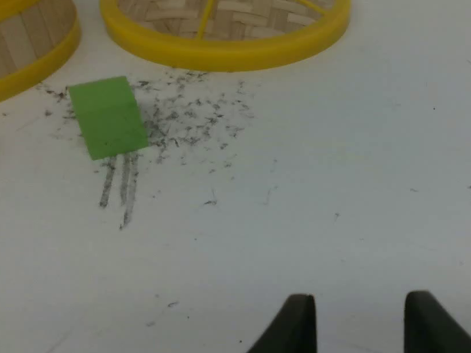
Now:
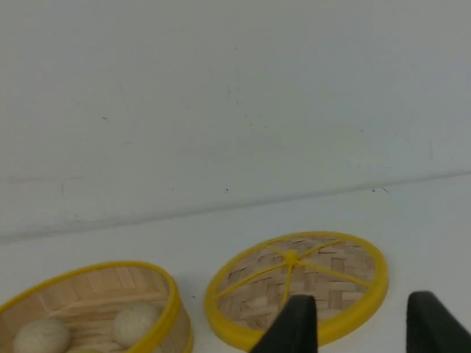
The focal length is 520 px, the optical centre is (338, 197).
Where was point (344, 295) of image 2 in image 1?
[290, 17]
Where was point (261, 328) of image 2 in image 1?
[172, 32]
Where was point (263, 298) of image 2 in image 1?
[180, 0]
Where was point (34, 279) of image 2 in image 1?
out of view
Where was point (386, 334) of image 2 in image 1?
[337, 71]
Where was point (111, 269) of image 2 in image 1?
out of view
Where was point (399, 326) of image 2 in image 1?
[354, 66]
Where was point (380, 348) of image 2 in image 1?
[327, 83]
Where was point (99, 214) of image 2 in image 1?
out of view
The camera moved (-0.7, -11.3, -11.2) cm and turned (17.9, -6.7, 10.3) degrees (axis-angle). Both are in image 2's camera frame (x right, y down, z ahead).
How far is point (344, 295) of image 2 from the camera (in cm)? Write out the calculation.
In image 1: (290, 17)
Lens distortion: small
Corrected for the turn = (290, 17) rotated by (-17.9, 6.7, -10.3) degrees = (337, 191)
Disparity in y = 191 - 295 = -104 px
Pixels from centre = 191 - 197 = -6 px
Depth = (focal length * move down - pixels from centre * move ahead) / disparity = (520 * (-11.3) - (-6) * (-11.2)) / (-104) = (-5876 - 67.2) / (-104) = -5943.2 / (-104) = 57.1 cm
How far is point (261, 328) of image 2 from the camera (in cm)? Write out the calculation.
In image 1: (172, 32)
Lens distortion: small
Corrected for the turn = (172, 32) rotated by (-17.9, 6.7, -10.3) degrees = (231, 226)
Disparity in y = 226 - 328 = -102 px
Pixels from centre = 226 - 197 = 29 px
Depth = (focal length * move down - pixels from centre * move ahead) / disparity = (520 * (-11.3) - 29 * (-11.2)) / (-102) = (-5876 - (-324.8)) / (-102) = -5551.2 / (-102) = 54.4 cm
